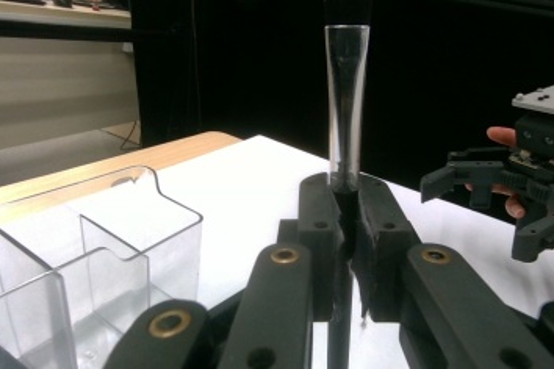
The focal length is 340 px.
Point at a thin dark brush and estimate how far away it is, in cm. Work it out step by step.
Location: (343, 10)
Edge pixels: (326, 9), (370, 9)
Size in the image = 370 - 326 = 44 px
True size ≈ 1.0 cm
Depth = focal length × true size / size in the image = 340 × 1.0 / 44 = 7.7 cm
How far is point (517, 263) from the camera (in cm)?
39.1
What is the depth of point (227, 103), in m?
1.534
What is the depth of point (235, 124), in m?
1.526
